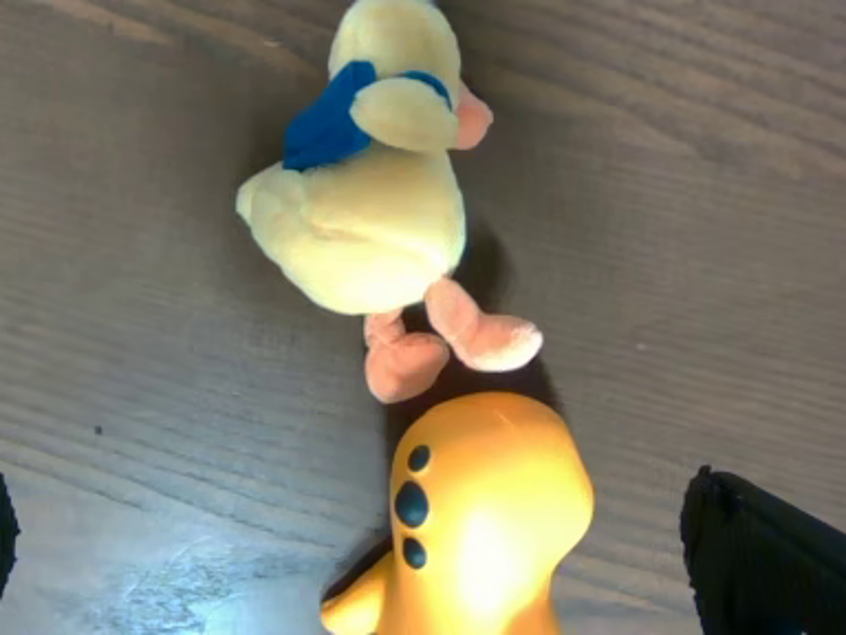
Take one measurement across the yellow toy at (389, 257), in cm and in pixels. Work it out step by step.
Real size ≈ 12.8 cm
Opposite edges: (333, 49), (425, 387)
Apparent size = √((425 − 333)² + (387 − 49)²) = 350 px
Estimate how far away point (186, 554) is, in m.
0.267
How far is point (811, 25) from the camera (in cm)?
30.8
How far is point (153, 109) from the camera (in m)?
0.289
